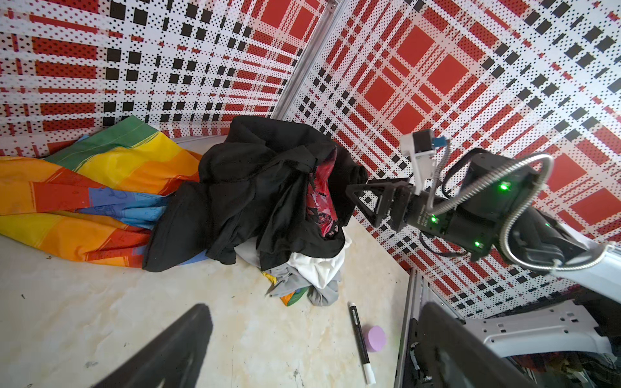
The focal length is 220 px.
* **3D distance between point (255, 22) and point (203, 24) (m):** 0.128
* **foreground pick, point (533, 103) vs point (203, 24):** point (203, 24)
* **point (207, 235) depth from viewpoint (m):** 0.374
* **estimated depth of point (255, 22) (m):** 0.506
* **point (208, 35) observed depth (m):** 0.451
